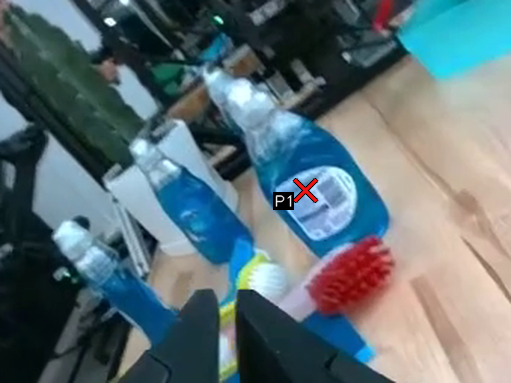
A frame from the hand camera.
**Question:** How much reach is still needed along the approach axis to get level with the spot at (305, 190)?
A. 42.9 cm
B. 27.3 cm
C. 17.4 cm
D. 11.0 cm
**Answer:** B. 27.3 cm

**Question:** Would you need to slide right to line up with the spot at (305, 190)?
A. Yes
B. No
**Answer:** A. Yes

